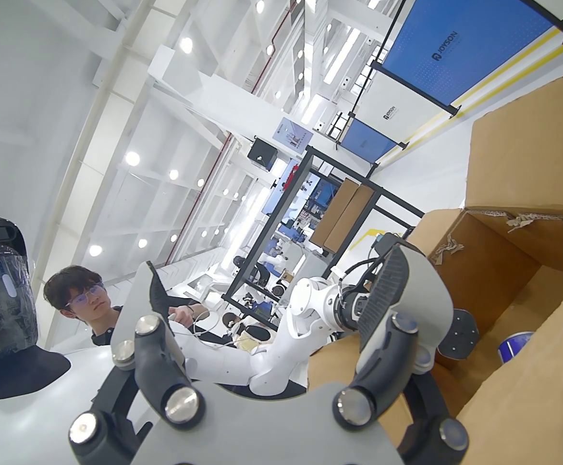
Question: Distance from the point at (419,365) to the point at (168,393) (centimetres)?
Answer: approx. 8 centimetres

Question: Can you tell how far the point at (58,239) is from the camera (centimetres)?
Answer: approx. 367 centimetres

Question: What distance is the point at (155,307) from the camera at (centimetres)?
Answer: approx. 9 centimetres

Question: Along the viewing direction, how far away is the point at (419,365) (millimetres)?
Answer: approx. 75 millimetres

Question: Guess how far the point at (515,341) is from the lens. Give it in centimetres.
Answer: approx. 25 centimetres

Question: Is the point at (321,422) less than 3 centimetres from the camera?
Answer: nope

